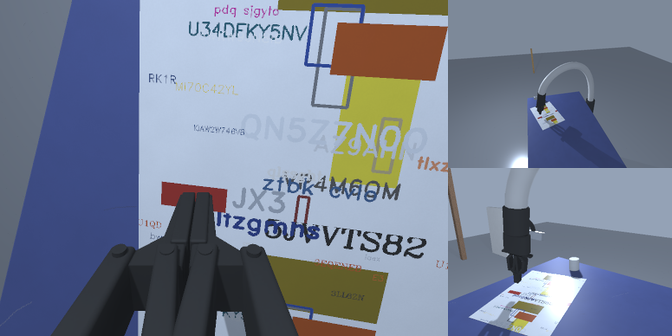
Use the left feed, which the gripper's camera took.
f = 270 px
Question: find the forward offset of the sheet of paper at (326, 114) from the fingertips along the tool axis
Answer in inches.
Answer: 1.1 inches

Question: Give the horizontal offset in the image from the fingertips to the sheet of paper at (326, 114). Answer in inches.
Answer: Right 2.6 inches

